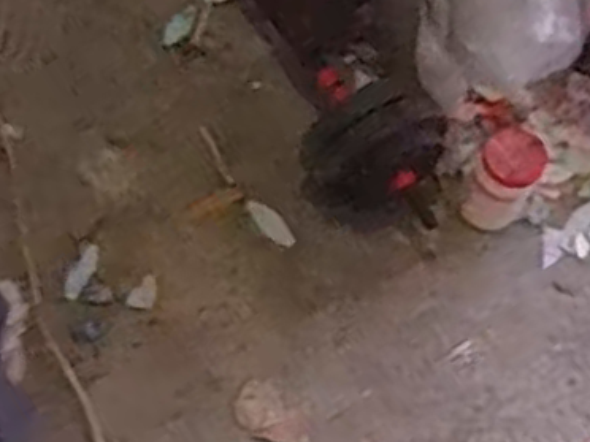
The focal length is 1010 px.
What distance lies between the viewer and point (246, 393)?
153.6 centimetres

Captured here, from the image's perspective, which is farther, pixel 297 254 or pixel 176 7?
pixel 176 7

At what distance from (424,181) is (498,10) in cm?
28.2

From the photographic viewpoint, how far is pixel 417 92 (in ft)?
5.290

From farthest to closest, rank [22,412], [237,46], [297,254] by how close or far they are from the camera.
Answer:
1. [237,46]
2. [297,254]
3. [22,412]

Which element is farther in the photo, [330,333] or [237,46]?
[237,46]

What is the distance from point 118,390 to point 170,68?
1.978 feet

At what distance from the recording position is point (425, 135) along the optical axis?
1617 millimetres

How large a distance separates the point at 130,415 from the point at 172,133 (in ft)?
1.664

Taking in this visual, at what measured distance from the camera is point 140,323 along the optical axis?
1.568 meters

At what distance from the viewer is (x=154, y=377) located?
1.529m

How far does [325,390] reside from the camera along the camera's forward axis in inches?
60.52

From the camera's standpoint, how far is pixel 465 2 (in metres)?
1.569

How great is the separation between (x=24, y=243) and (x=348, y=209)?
0.518 metres

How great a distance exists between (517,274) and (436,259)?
0.447ft

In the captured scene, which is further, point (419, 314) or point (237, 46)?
point (237, 46)

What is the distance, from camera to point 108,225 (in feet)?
5.370

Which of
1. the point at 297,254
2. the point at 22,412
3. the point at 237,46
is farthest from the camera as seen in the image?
the point at 237,46

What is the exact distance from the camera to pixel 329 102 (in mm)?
1713

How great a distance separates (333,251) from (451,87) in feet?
1.022

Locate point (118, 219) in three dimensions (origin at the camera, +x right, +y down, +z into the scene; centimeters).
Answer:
(-29.1, -0.3, 164.6)

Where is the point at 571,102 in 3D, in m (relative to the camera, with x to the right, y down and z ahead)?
(0.469, -0.201, 1.774)

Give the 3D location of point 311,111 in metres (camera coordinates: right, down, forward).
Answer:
(0.027, -0.184, 1.725)
